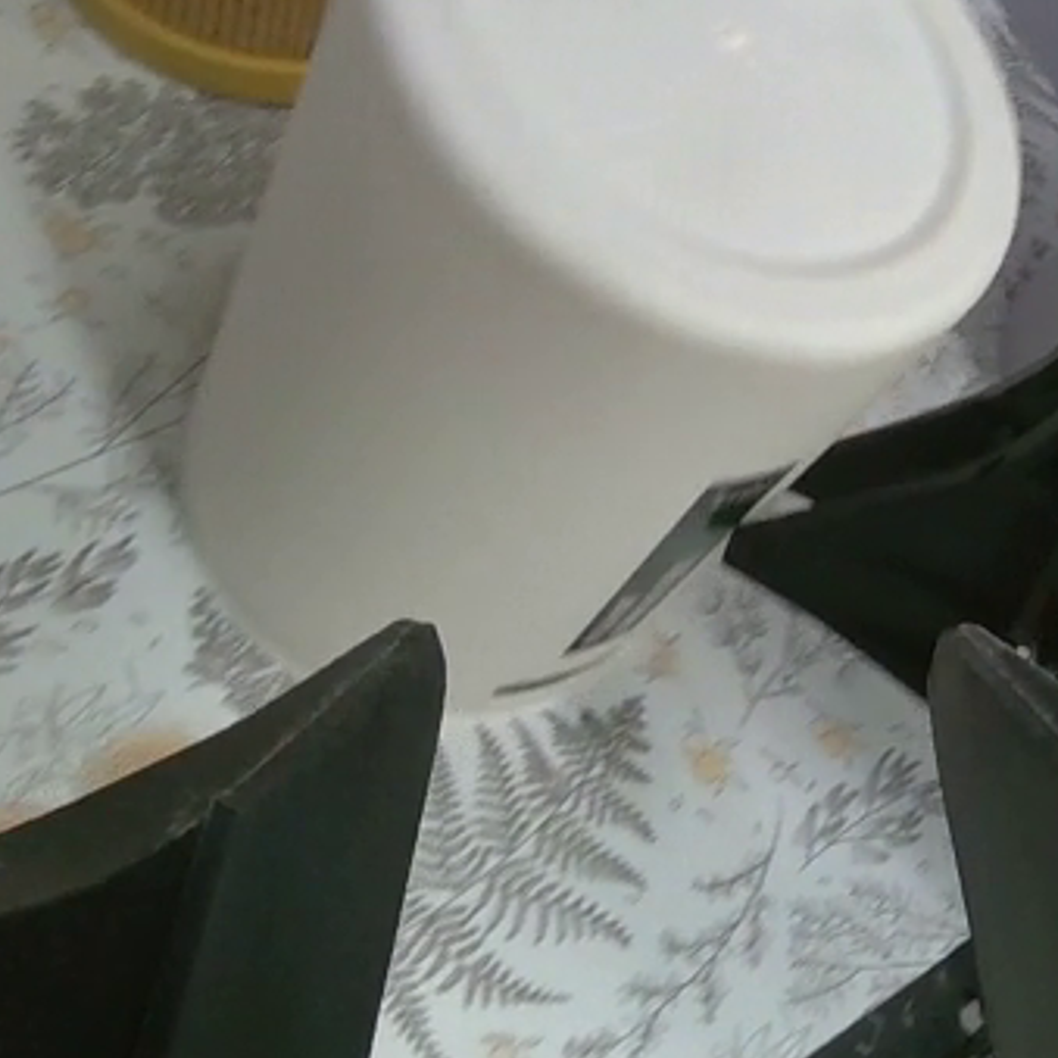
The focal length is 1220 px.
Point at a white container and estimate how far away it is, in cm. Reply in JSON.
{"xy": [647, 173], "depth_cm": 23.4}
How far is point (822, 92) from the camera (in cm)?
26.4
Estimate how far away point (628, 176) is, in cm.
23.2
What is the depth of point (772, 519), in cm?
32.0
